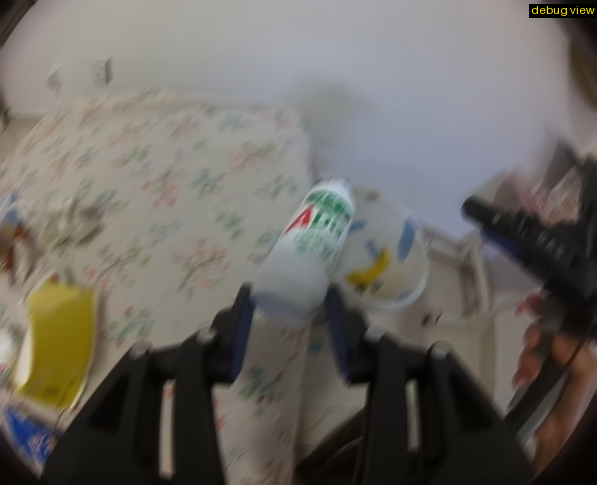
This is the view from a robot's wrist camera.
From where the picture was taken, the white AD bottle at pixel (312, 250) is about 11 cm away.
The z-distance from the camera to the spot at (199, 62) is 41 cm.
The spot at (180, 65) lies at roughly 42 cm from the camera.
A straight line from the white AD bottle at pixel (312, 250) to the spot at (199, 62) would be 58 cm long.
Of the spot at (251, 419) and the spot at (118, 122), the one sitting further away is the spot at (118, 122).
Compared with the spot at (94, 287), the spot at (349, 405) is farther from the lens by 27 cm.
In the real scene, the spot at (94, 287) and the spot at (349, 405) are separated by 55 cm, point to point.
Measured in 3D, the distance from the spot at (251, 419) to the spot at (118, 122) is 42 cm.
